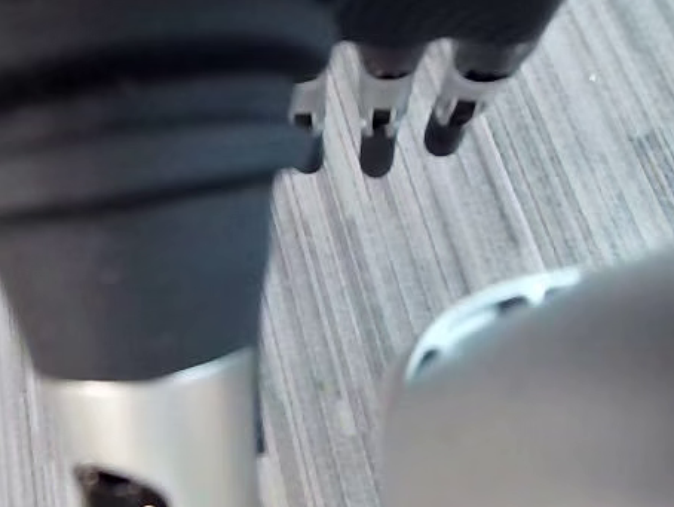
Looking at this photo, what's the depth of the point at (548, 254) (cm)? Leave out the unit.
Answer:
53.8
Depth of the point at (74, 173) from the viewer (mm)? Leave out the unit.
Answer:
60
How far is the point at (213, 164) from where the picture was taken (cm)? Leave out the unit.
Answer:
6.0
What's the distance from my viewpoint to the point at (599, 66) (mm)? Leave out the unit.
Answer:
566
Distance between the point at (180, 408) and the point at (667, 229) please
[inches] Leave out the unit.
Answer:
21.9
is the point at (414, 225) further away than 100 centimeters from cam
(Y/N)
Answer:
N
